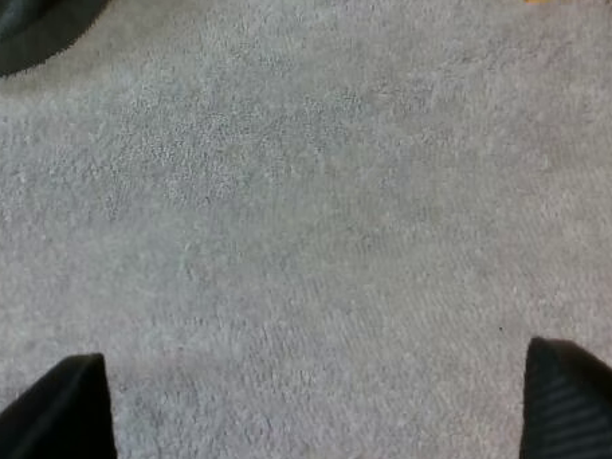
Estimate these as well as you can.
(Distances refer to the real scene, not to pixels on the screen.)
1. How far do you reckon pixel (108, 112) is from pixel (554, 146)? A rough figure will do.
18 centimeters
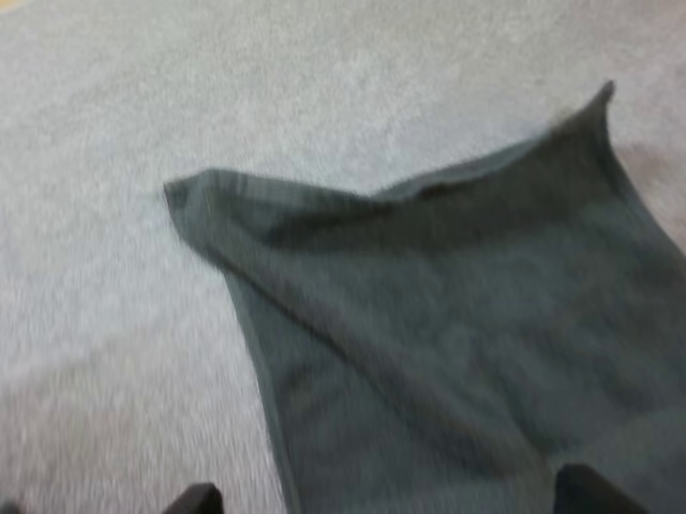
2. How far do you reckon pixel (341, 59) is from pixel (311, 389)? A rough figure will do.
16 centimeters
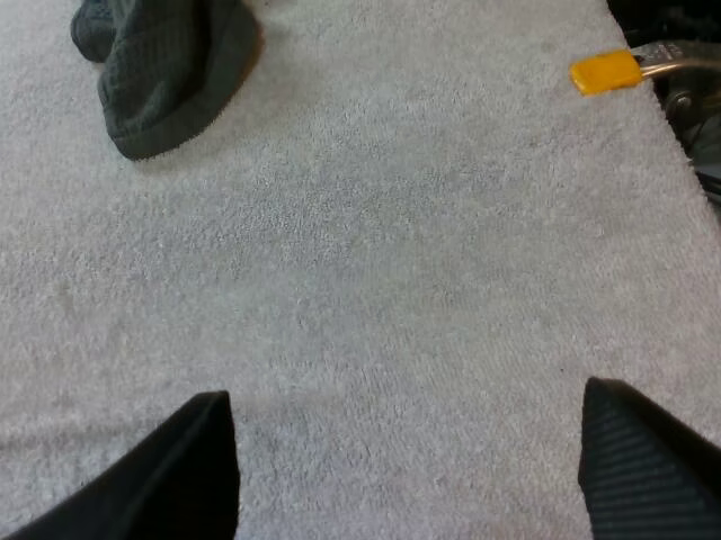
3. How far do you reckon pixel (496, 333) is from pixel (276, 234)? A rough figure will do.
11 centimeters
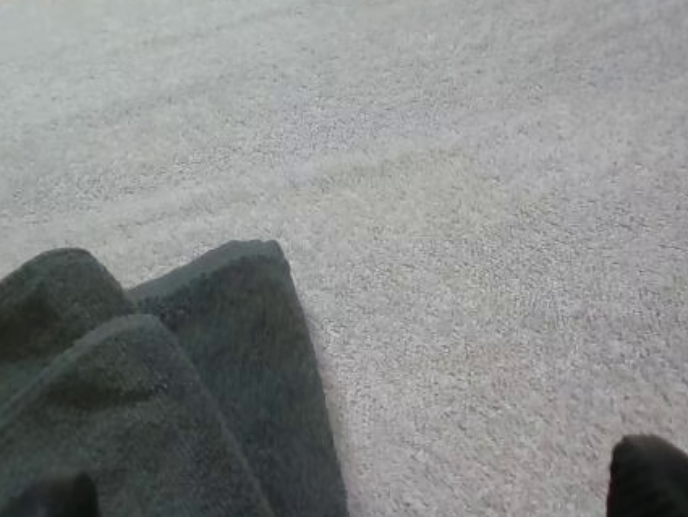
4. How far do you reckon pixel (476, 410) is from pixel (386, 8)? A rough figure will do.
23 centimeters
